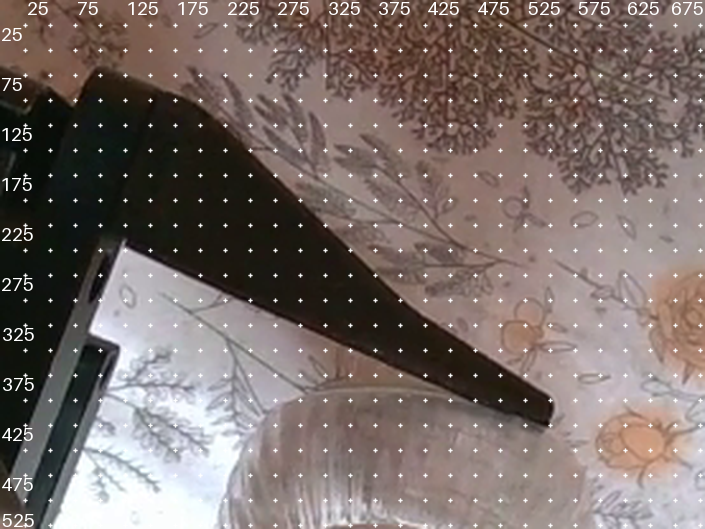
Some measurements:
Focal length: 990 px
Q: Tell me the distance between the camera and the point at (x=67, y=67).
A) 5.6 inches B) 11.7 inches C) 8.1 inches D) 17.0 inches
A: B) 11.7 inches
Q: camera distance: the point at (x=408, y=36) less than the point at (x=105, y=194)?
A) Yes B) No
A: B) No
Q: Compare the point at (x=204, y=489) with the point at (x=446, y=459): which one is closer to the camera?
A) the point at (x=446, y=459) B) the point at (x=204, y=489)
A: A) the point at (x=446, y=459)
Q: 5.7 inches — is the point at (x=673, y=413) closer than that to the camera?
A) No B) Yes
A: A) No
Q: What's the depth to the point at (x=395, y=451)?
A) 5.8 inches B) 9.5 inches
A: A) 5.8 inches
